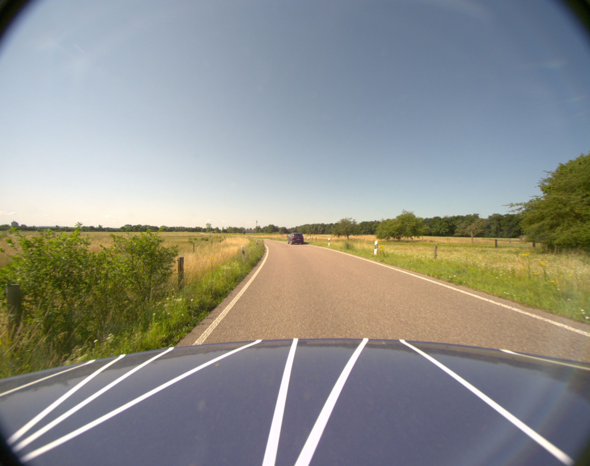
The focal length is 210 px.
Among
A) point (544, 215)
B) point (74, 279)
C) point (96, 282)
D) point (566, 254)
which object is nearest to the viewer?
point (74, 279)

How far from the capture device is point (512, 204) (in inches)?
924

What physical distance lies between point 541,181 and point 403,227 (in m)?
24.3

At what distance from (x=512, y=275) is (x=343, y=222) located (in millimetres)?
52376

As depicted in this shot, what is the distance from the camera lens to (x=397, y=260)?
10957 mm

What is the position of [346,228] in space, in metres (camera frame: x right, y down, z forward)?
(13.90, -1.93, 57.45)

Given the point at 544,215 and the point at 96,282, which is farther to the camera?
the point at 544,215

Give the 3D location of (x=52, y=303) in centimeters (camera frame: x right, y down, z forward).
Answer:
(-370, 104, 315)

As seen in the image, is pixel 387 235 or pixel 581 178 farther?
pixel 387 235

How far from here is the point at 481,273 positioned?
7433 millimetres

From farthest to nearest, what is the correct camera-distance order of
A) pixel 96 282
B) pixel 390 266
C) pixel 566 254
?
pixel 566 254, pixel 390 266, pixel 96 282

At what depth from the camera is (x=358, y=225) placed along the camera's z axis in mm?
61503

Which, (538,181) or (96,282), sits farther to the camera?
(538,181)

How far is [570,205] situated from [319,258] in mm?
25005

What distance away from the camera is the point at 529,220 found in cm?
2430

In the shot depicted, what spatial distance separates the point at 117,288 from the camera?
4205mm

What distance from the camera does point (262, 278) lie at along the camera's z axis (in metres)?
7.81

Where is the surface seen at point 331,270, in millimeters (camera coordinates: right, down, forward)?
(1476, 1505, 8776)

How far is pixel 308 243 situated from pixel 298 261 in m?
16.8

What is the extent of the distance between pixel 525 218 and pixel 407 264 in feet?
82.7

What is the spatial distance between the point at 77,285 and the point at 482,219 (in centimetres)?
5639

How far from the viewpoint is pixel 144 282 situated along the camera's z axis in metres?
4.77

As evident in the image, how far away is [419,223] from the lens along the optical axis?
4820 cm
